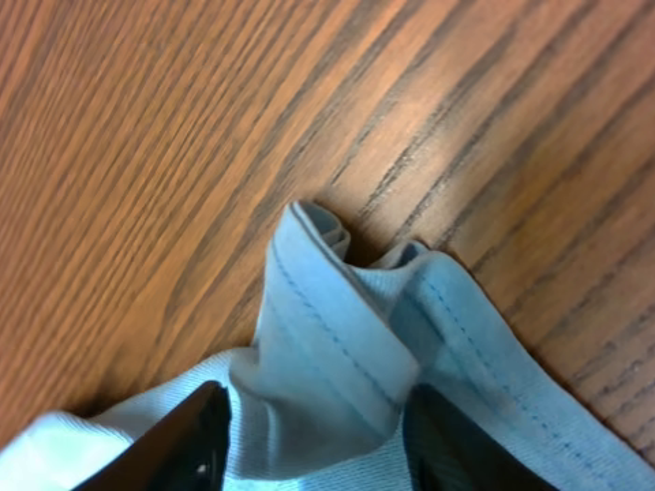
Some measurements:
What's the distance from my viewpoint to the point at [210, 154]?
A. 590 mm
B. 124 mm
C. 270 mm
B
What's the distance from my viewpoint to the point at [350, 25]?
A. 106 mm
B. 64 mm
A
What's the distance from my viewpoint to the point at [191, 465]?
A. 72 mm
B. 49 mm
A
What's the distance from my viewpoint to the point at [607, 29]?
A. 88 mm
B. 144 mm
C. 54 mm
A
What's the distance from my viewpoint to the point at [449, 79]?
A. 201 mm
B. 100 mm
B
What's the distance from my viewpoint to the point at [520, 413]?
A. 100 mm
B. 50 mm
A
